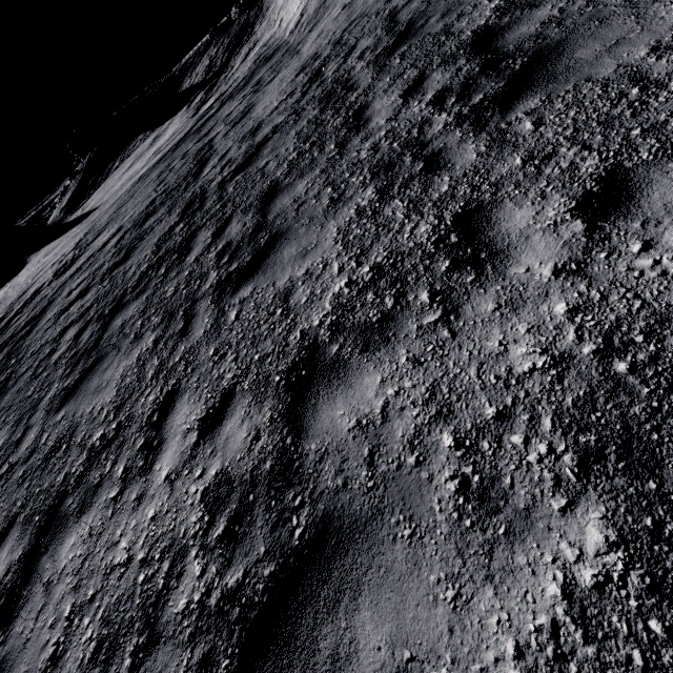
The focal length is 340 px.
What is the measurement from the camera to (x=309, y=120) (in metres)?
7.20

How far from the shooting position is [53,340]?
26.8ft

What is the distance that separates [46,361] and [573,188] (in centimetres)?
999

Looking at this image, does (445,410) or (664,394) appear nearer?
(664,394)

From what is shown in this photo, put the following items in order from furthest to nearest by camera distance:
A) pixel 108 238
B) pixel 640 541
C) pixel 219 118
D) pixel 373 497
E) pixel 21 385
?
pixel 219 118, pixel 108 238, pixel 21 385, pixel 373 497, pixel 640 541

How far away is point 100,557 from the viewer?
137 inches

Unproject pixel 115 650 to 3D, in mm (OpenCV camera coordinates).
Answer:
(-1827, 2591, 2777)

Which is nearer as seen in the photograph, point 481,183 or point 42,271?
point 481,183

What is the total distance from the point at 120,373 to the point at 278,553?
14.3 ft

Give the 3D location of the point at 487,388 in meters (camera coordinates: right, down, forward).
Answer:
(1.06, 0.36, 2.35)

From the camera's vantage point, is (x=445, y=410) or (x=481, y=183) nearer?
(x=445, y=410)

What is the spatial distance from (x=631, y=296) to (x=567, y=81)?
2.98 m

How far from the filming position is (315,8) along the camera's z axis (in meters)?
13.6

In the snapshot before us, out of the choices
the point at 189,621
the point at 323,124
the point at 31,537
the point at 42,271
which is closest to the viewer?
the point at 189,621

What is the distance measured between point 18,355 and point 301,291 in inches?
372

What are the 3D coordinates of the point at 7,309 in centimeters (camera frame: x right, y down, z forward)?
(-1320, -108, 1352)

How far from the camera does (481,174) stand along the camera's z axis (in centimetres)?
359

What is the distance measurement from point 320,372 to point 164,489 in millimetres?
2046

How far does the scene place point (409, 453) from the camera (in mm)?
2391

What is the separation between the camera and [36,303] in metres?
11.5

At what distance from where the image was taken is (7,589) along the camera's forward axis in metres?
4.10

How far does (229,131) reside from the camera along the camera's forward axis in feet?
34.4

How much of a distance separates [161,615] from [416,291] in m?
3.47
